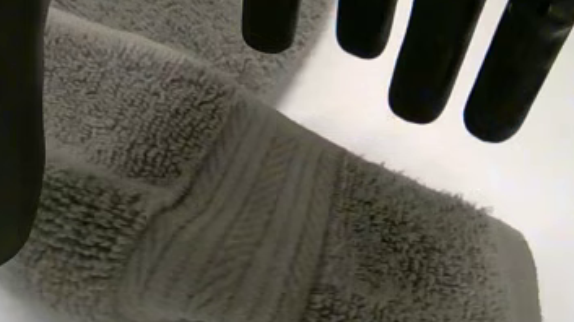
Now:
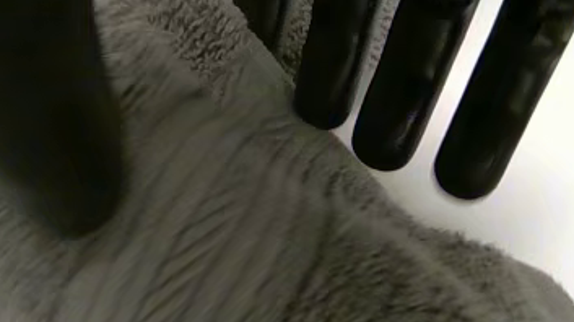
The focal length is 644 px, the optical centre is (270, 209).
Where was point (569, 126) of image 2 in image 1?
[414, 150]
